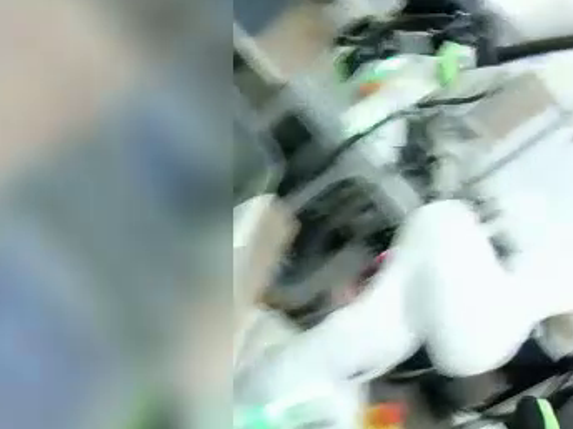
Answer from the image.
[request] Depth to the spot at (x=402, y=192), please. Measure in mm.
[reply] 1911
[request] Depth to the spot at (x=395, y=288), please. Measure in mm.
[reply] 790
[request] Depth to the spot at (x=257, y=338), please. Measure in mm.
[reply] 955
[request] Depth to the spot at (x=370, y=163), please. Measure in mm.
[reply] 1823
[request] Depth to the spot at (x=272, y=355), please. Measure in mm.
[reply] 904
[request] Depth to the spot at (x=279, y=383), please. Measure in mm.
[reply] 873
